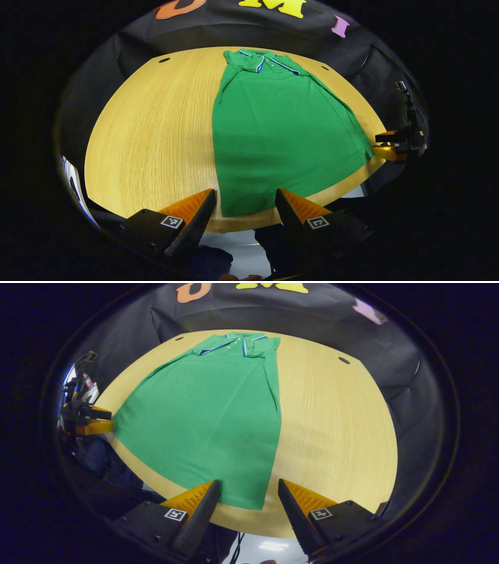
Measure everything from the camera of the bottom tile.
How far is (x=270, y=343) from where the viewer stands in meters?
0.375

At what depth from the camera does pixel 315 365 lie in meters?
0.306

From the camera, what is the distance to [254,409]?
214 millimetres

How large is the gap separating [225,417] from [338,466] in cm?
20.1

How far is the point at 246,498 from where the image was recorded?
0.455 feet

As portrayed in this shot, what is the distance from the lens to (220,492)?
0.142 m

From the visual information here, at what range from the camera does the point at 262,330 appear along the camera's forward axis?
0.507 meters

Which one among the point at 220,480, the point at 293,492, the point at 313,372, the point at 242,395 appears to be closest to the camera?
the point at 293,492

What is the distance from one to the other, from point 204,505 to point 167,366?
429 millimetres

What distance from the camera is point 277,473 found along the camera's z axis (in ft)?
0.513

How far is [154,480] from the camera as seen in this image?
0.144 meters

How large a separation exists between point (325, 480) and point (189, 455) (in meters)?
0.202

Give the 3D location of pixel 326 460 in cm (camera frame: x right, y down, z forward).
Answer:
(11.7, 6.2, 16.2)

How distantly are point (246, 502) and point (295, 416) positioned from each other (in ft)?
0.537

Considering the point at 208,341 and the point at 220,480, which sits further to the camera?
the point at 208,341

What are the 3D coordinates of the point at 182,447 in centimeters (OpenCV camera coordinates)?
(-10.3, 4.1, 17.6)

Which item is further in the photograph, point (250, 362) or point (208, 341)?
point (208, 341)

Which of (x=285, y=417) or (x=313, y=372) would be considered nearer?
(x=285, y=417)

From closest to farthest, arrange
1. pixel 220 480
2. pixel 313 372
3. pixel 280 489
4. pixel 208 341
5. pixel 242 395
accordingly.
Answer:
pixel 280 489
pixel 220 480
pixel 242 395
pixel 313 372
pixel 208 341

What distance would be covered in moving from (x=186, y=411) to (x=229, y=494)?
0.571ft

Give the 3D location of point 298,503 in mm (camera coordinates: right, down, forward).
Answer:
(42, 77, 84)

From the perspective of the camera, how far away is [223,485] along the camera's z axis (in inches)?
5.82
